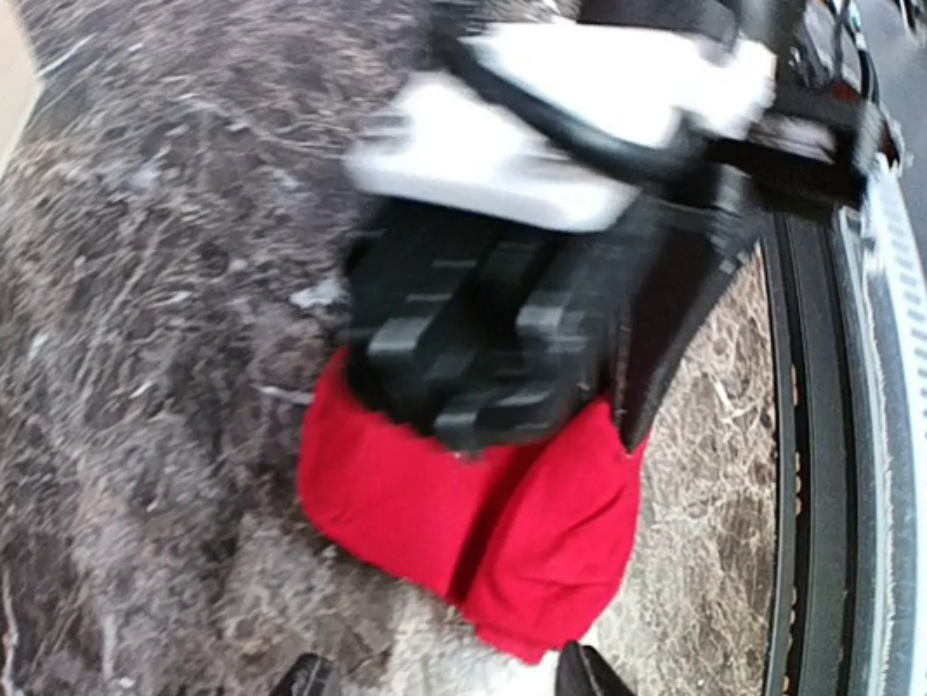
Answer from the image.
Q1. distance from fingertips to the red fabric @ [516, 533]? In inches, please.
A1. Distance is 2.1in.

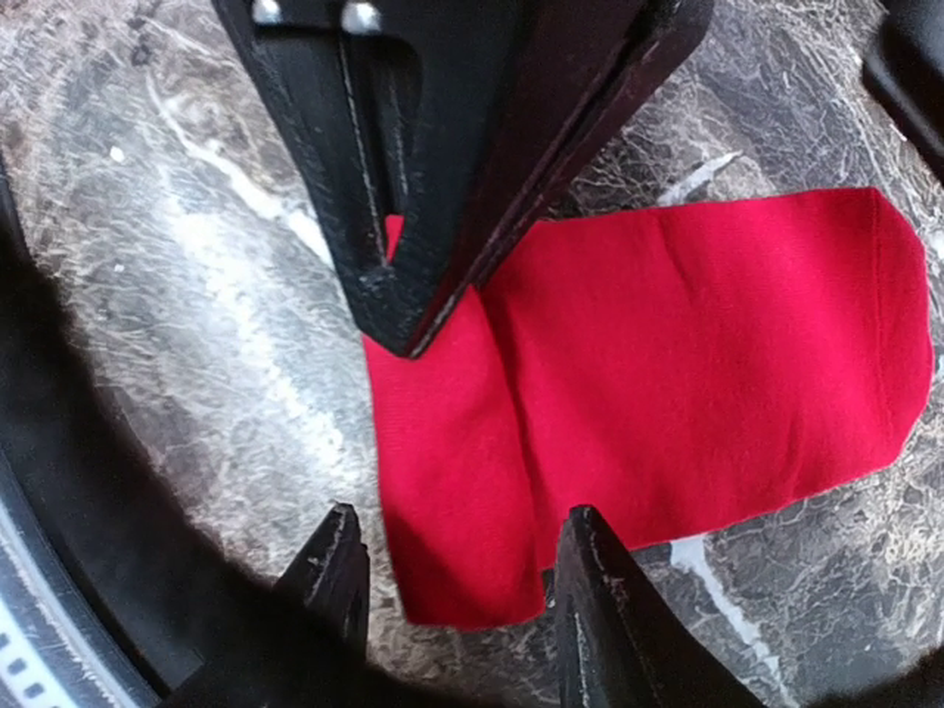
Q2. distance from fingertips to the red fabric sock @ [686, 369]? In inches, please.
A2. Distance is 2.5in.

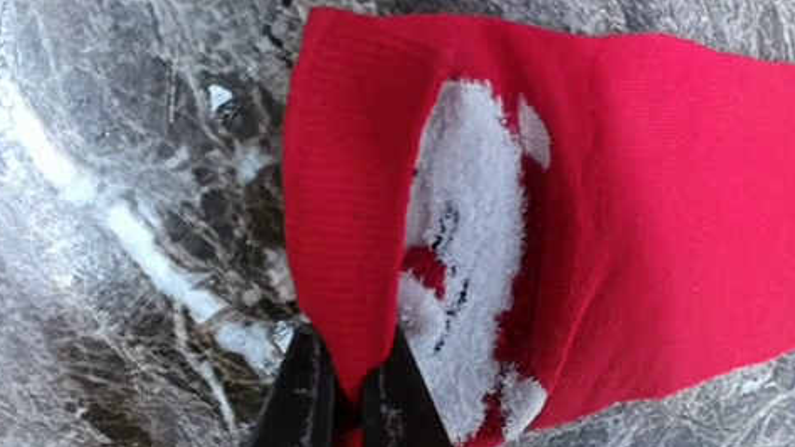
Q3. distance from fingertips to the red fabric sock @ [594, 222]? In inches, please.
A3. Distance is 2.0in.

